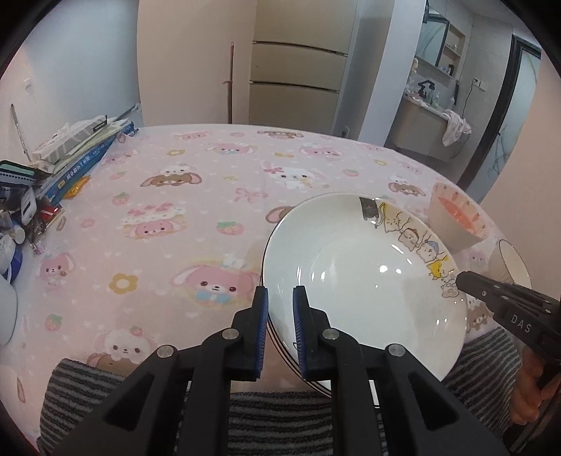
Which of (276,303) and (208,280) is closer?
(276,303)

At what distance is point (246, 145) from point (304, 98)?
0.94 metres

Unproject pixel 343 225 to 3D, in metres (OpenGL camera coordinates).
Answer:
(0.067, 0.012, -0.223)

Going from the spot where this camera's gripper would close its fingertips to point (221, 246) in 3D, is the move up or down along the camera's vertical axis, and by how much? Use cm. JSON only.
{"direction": "up", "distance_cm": 2.4}

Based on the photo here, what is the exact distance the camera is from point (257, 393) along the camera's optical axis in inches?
4.81

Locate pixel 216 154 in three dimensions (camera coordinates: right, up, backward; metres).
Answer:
(-0.112, 0.144, -0.349)

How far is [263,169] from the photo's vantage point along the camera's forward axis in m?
0.33

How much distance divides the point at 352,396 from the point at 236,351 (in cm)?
4.3

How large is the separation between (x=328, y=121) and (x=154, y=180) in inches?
47.12

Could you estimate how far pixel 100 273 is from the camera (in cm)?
17.4

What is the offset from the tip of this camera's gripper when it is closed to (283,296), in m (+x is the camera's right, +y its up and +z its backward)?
(0.003, -0.008, -0.020)

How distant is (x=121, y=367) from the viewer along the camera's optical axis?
0.399 ft

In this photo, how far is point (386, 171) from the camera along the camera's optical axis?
1.291 ft

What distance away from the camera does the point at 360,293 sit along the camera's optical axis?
0.19 meters

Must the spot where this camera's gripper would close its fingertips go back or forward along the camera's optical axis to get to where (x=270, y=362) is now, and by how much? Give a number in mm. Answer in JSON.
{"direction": "forward", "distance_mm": 23}

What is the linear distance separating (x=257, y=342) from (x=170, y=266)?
6.36 inches

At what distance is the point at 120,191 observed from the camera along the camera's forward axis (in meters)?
0.26

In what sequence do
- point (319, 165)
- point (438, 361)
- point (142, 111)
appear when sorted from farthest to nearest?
point (142, 111), point (319, 165), point (438, 361)

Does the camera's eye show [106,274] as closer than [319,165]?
Yes

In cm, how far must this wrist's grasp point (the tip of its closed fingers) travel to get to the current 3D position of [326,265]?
8.1

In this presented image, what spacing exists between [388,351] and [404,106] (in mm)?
1743

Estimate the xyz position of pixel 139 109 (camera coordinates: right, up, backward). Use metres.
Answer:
(-2.353, 2.113, -2.561)

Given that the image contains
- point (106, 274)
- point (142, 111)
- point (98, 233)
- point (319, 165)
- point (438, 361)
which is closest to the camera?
point (438, 361)

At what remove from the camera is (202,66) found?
3.592 ft

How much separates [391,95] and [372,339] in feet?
5.08

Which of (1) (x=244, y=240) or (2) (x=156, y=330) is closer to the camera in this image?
(2) (x=156, y=330)

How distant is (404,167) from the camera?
1.406ft
